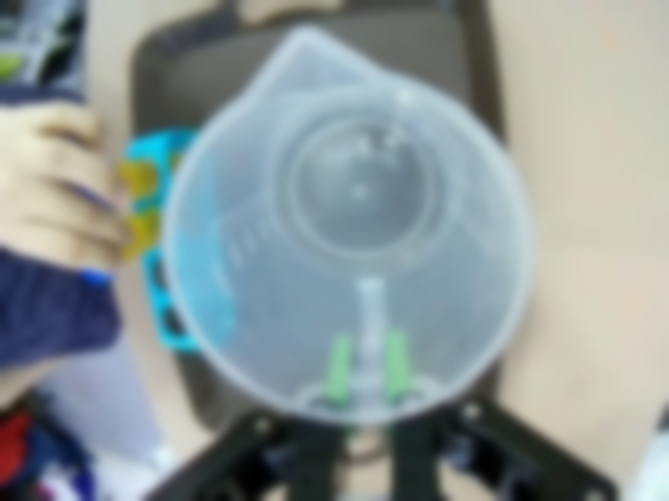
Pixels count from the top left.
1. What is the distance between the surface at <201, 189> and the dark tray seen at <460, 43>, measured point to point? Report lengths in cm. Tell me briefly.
approx 23.5 cm
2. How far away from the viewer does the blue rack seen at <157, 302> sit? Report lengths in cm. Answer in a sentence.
That's 27.6 cm.
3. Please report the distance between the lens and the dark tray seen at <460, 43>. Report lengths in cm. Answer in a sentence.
Its depth is about 23.8 cm.
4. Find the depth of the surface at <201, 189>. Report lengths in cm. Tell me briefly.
Estimated at 9.6 cm.
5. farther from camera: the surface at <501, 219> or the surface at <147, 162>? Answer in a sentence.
That would be the surface at <147, 162>.
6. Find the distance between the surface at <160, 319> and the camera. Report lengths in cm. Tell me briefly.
Around 28.0 cm.
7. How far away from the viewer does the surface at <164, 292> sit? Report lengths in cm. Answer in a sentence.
Its depth is about 27.1 cm.
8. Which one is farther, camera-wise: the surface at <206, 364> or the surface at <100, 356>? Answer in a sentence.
The surface at <100, 356>, it's more distant.
